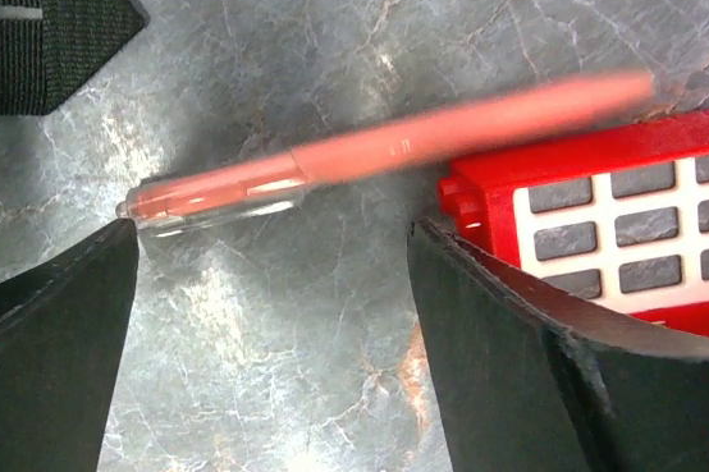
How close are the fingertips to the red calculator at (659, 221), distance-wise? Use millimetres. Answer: 105 millimetres away.
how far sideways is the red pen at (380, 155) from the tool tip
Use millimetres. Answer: It comes to 29 millimetres to the right.
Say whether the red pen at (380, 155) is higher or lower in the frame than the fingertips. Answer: The red pen at (380, 155) is higher in the frame.
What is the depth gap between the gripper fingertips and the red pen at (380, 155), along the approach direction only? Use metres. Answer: Looks like 0.016 metres.
